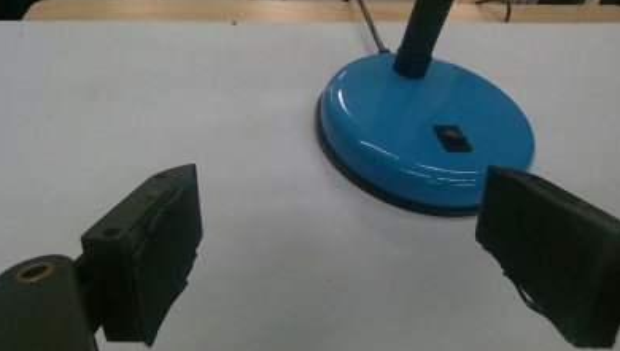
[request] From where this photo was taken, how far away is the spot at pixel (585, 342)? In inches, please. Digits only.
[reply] 2.7
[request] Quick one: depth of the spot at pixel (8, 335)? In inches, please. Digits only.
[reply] 1.9
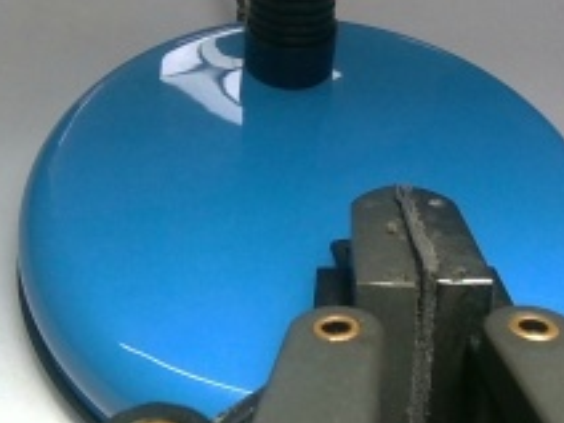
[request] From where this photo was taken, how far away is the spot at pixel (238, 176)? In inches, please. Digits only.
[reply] 5.2
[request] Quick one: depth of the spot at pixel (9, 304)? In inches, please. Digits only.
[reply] 5.4
